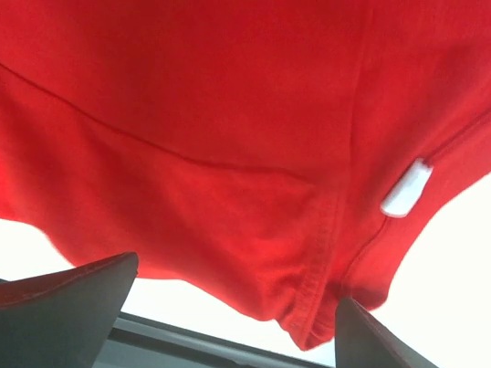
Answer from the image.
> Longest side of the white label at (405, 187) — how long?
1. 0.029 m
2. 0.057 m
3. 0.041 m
1
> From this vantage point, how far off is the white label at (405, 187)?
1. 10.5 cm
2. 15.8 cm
2
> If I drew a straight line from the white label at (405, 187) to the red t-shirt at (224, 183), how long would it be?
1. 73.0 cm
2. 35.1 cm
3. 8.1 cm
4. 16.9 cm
3
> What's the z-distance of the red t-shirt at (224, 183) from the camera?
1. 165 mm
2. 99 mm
1
